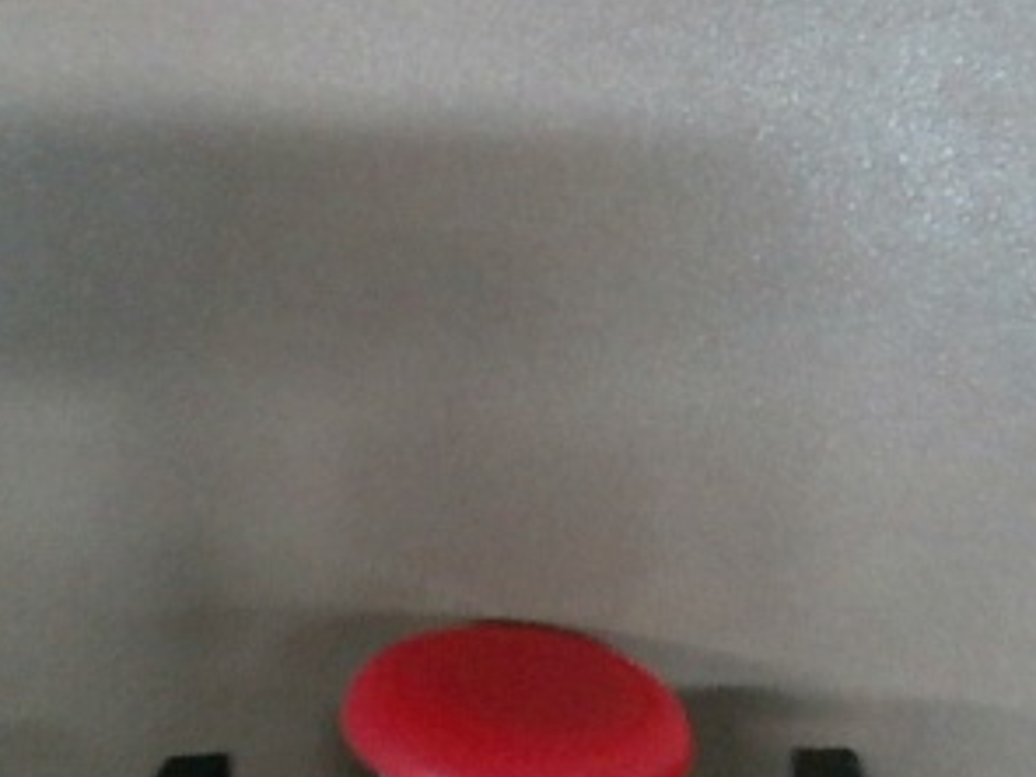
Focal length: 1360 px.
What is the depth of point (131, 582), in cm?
16.7
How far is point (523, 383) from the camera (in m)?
0.164
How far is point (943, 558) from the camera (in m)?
0.166
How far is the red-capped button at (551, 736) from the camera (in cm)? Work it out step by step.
Actual size ≈ 3.7 cm
Endpoints: (348, 736), (687, 736)
Size in the image = 687 - 348 = 339 px
Depth = focal length * actual size / size in the image = 1360 * 3.7 / 339 = 14.8 cm
